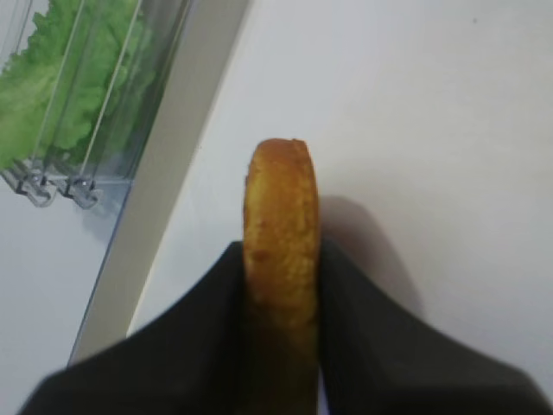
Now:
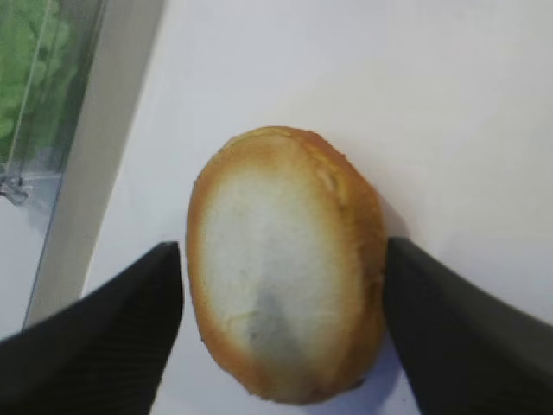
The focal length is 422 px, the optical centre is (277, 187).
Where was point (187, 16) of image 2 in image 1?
[270, 26]
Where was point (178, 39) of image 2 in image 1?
[258, 48]
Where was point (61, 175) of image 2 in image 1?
[130, 181]
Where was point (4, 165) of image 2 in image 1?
[78, 167]
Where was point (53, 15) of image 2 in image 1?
[137, 19]
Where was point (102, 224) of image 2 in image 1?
[164, 233]
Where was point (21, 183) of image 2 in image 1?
[92, 187]
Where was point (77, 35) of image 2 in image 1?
[158, 41]
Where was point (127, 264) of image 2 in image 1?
[189, 275]
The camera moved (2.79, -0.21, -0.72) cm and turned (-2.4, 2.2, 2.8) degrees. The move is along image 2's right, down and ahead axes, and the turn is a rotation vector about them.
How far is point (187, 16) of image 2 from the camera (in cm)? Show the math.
Same point in image 1: (270, 26)
Lens distortion: small
Corrected for the turn = (270, 26) rotated by (2.4, -2.2, -2.8) degrees = (245, 6)
Disparity in x = 245 − 187 = 58 px
Pixels from centre = 245 − 277 = -32 px
Depth = (focal length × move right − pixels from centre × move ahead) / disparity = (422 × 2.79 − (-32) × (-0.72)) / 58 = (1177.38 − 23.04) / 58 = 1154.34 / 58 = 19.9 cm
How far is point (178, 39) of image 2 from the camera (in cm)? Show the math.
Same point in image 1: (258, 48)
Lens distortion: small
Corrected for the turn = (258, 48) rotated by (2.4, -2.2, -2.8) degrees = (234, 29)
Disparity in x = 234 − 178 = 56 px
Pixels from centre = 234 − 277 = -43 px
Depth = (focal length × move right − pixels from centre × move ahead) / disparity = (422 × 2.79 − (-43) × (-0.72)) / 56 = (1177.38 − 30.96) / 56 = 1146.42 / 56 = 20.5 cm
